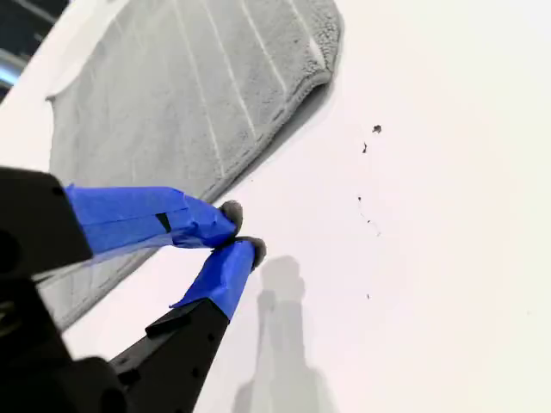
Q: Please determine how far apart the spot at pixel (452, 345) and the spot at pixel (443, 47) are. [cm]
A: ~10.2 centimetres
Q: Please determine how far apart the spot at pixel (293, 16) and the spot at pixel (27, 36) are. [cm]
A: ~219.5 centimetres
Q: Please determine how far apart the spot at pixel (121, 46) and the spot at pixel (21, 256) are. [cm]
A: ~37.6 centimetres
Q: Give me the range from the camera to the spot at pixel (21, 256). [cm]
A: ~6.1 centimetres
